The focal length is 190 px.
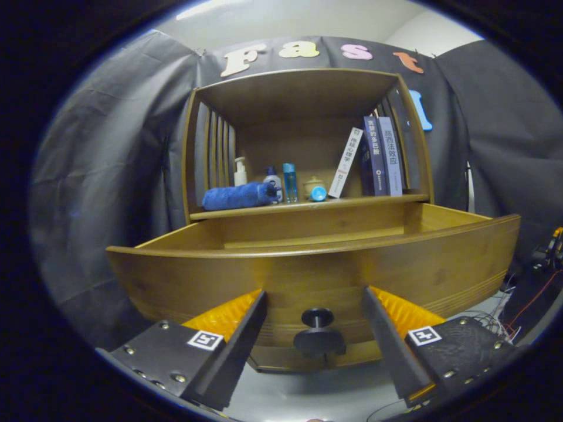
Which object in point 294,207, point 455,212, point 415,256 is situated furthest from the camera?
point 294,207

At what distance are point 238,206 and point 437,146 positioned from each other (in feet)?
3.113

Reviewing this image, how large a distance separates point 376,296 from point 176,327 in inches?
5.22

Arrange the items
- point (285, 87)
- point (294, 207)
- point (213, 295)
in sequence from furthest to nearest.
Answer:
point (285, 87) → point (294, 207) → point (213, 295)

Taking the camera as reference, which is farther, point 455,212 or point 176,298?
point 455,212

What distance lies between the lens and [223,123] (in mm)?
592

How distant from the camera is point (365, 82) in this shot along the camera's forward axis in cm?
38.4

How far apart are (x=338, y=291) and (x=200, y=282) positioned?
0.397ft

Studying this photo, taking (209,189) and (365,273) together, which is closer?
(365,273)

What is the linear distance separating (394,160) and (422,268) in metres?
0.398

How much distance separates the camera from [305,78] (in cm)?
38.9

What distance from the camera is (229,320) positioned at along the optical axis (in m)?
0.095

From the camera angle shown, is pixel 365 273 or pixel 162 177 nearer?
pixel 365 273

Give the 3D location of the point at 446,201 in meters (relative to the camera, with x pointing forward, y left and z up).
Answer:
(0.699, -0.815, 0.065)

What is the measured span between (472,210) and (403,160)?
2.946 ft

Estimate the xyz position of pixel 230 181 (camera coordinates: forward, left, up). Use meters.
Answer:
(0.650, 0.182, 0.116)

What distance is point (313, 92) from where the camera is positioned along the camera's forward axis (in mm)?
470

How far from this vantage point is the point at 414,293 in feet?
0.417

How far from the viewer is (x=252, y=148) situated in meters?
0.720

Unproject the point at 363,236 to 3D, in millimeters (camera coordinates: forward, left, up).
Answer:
(452, -208, -74)

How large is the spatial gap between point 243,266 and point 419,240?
0.144 meters

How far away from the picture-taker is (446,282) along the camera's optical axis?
0.121 metres

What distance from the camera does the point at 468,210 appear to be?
29.55 inches
